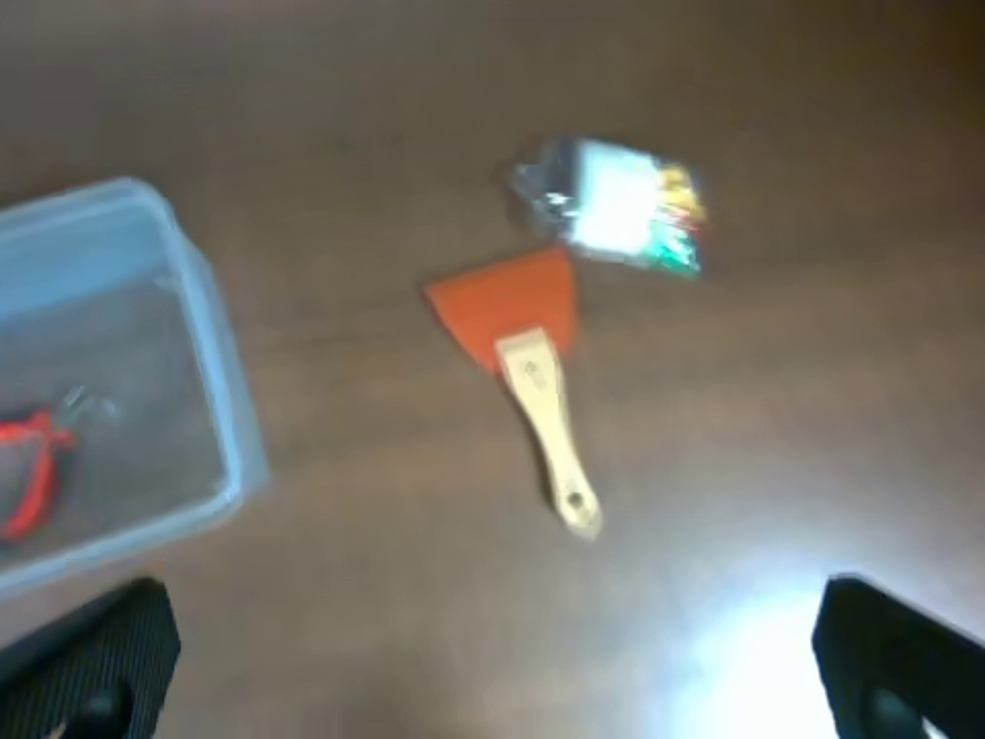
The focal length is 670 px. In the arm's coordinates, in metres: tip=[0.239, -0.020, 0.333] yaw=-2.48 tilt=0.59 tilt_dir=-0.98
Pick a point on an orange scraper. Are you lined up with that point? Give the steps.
Orange scraper: pixel (503, 306)
Spot straight below the gripper: (463, 506)
Gap right in the picture: about 0.026 m
Gap up in the picture: about 0.132 m
Picture right, in the arm's axes = (cos(yaw), sin(yaw)) = (cos(-2.48), sin(-2.48)) = (-0.789, -0.614)
Picture up, in the arm's axes = (-sin(yaw), cos(yaw)) = (0.614, -0.789)
Move = gap right * picture right + gap up * picture up = 0.026 * (-0.789, -0.614) + 0.132 * (0.614, -0.789) = (0.061, -0.120) m
New position = tip + move = (0.239, -0.020) + (0.061, -0.120) = (0.300, -0.140) m
Length of the move = sqrt(0.061^2 + (-0.120)^2) = 0.135 m
Lined up (within 0.02 m)? 0.135 >= 0.02, so no
